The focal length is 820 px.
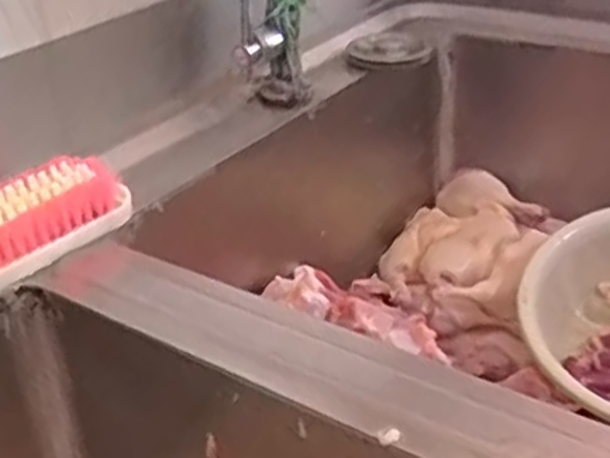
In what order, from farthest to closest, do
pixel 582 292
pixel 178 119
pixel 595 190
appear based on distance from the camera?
pixel 595 190 > pixel 582 292 > pixel 178 119

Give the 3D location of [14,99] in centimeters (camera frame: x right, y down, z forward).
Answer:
(-20.4, -9.1, 57.4)

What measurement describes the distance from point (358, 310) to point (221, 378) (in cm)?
31.0

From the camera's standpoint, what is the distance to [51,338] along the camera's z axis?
0.516 metres

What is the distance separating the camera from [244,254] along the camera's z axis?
74.7 cm

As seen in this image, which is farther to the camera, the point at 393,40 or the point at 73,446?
the point at 393,40

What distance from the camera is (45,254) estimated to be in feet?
1.668

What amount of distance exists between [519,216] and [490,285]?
0.466ft

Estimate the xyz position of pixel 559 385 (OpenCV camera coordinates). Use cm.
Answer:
(21.4, 13.1, 68.7)

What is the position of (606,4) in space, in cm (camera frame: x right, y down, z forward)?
(33.3, -24.8, 90.1)

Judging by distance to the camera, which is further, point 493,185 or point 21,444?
point 493,185

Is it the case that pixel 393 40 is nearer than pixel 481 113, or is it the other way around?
pixel 393 40

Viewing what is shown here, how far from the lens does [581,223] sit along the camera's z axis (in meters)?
0.809

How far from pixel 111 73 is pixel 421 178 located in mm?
425

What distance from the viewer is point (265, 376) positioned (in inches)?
16.32

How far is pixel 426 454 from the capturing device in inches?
14.30

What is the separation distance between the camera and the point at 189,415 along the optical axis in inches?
18.42

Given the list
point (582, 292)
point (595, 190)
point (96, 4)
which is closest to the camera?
point (96, 4)

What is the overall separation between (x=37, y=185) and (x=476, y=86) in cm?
56.3

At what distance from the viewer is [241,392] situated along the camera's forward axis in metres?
0.424

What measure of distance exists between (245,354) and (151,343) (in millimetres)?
59

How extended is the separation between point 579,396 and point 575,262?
17.7 cm

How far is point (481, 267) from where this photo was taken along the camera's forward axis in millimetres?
846
